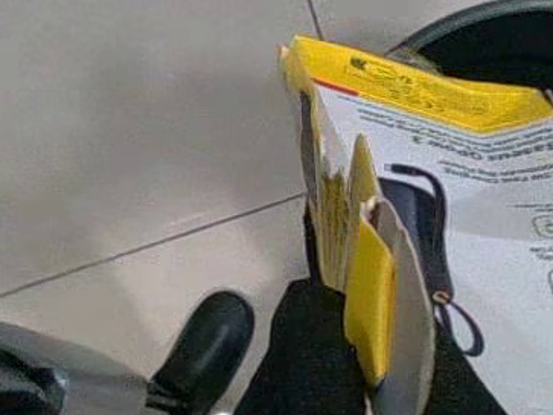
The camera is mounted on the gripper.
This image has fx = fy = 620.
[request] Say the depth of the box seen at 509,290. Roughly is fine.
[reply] Somewhere near 13 cm.
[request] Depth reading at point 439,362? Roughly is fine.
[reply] Around 7 cm.
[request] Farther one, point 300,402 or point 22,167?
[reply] Point 22,167 is further.
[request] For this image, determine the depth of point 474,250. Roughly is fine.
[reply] 14 cm or so.
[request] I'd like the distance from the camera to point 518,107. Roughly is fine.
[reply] It's about 18 cm away.
